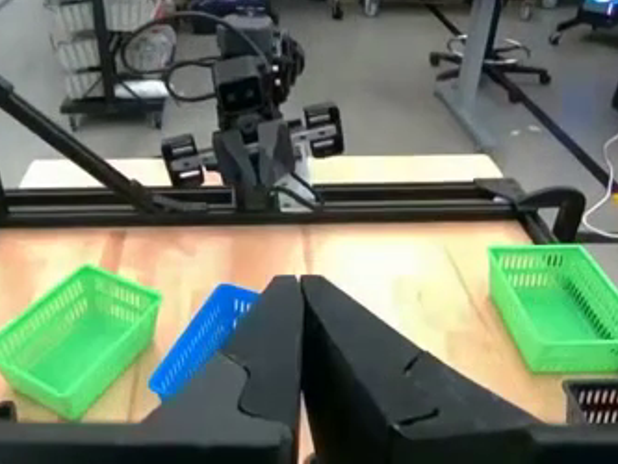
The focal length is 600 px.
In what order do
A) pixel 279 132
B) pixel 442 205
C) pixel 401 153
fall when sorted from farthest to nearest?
pixel 401 153 → pixel 442 205 → pixel 279 132

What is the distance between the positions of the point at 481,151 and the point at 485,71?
0.877 meters

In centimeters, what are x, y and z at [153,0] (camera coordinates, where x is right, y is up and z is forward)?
(-73.5, 109.0, 272.1)

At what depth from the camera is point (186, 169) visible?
60.2cm

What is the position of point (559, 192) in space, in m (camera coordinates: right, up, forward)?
(0.332, 0.055, 0.848)

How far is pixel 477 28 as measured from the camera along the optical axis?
9.708 feet

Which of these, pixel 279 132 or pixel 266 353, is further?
pixel 279 132

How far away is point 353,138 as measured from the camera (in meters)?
2.912

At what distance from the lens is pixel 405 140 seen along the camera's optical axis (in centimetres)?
292.3

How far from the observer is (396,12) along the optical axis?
4.680 meters

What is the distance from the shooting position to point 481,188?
2.907ft

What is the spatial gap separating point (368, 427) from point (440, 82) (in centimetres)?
360.9

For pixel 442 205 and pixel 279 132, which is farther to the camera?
pixel 442 205

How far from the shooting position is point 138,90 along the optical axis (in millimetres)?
2842

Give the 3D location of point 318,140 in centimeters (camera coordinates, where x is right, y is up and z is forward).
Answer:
(0.8, 9.3, 61.3)

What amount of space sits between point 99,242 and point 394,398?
29.78 inches

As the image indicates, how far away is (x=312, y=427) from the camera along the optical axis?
9.4 cm

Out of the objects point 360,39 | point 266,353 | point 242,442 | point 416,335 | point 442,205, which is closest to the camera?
point 242,442

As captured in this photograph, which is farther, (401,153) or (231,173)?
(401,153)

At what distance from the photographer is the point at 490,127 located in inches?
120.72

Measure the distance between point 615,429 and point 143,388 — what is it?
592 millimetres

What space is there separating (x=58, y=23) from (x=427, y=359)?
2.949 metres

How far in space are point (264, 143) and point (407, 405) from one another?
1.725 ft
